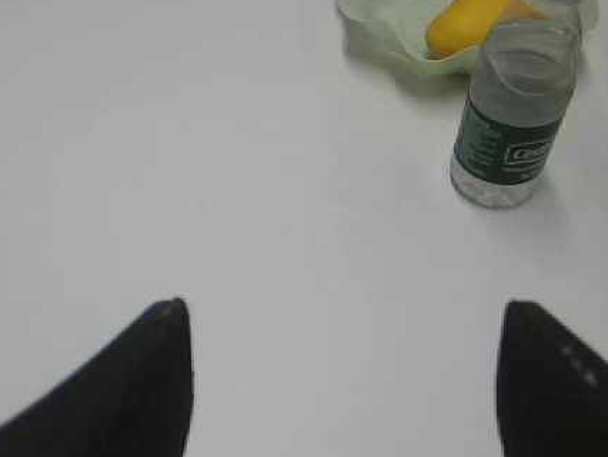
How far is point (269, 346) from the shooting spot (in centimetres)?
39.0

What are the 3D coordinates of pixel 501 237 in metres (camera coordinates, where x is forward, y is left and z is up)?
(0.441, -0.124, -0.006)

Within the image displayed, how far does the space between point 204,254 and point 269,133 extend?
0.111m

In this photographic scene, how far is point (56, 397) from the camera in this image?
0.090 m

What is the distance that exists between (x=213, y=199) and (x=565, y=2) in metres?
0.239

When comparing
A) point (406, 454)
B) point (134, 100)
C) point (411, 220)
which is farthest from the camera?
point (134, 100)

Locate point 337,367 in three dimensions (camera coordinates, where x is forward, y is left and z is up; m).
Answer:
(0.384, -0.018, -0.074)

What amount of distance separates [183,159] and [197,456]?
0.199 metres

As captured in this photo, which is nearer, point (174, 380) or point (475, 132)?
point (174, 380)

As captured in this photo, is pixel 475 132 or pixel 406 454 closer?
pixel 406 454

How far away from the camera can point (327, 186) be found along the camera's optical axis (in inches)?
18.21

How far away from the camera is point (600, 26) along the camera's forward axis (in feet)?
1.924

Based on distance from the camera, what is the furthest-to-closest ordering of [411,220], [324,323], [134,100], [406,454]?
1. [134,100]
2. [411,220]
3. [324,323]
4. [406,454]

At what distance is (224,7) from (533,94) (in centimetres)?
30.3

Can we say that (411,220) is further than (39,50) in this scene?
No

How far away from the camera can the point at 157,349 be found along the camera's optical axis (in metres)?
0.102

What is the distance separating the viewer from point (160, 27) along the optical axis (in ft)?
1.844

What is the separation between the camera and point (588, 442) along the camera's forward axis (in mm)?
85

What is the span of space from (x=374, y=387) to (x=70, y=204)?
0.219 meters

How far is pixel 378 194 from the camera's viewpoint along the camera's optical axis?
0.460 m

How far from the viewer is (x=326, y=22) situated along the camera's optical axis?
0.575m

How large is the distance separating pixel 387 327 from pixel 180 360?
0.294 metres

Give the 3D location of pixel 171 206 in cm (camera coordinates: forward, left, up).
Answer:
(44.9, 8.4, 1.4)
